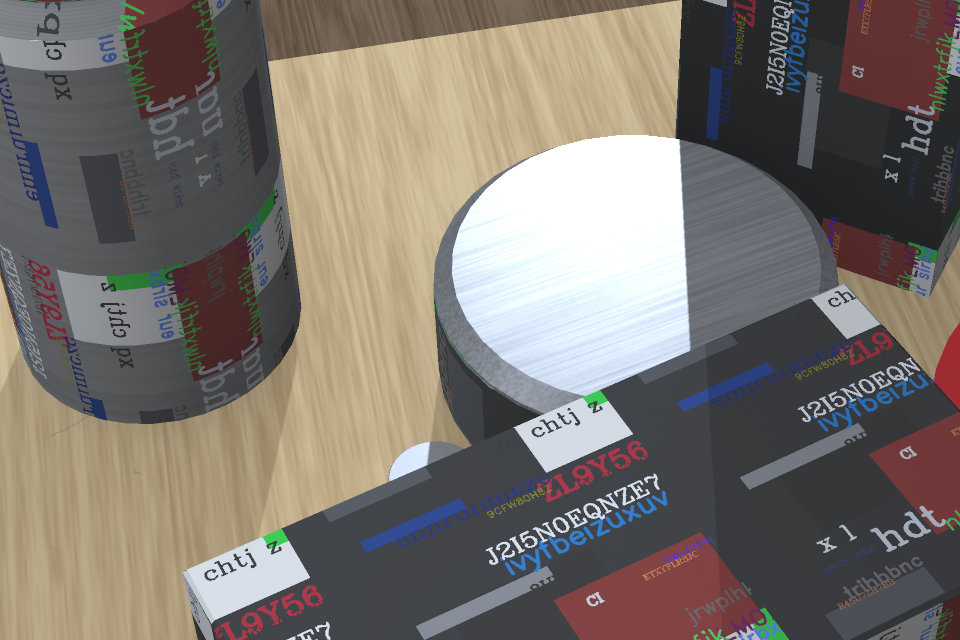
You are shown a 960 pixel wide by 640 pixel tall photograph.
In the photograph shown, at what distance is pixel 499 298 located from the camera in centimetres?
44.0

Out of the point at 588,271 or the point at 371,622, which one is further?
the point at 588,271

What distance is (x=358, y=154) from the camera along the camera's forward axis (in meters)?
0.521

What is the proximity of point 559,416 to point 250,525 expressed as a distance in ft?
0.329

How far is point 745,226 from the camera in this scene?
0.452 meters

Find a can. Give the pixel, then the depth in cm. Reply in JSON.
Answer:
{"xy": [610, 271], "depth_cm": 44.4}

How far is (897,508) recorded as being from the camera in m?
0.357

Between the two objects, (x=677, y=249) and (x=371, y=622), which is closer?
(x=371, y=622)

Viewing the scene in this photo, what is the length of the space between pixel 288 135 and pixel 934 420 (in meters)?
0.211

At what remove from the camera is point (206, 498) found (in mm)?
452

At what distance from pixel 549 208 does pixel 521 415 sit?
0.170ft

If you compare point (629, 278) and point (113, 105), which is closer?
point (113, 105)

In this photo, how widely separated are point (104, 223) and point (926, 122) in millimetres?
171

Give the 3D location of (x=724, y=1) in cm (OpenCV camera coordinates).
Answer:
(5.2, -6.7, 45.1)

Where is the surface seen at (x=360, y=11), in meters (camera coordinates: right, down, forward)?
(-0.113, -0.293, 2.026)

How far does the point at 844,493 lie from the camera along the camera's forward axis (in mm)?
359

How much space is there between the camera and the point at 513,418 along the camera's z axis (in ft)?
1.416

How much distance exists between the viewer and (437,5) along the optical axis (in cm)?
202.9
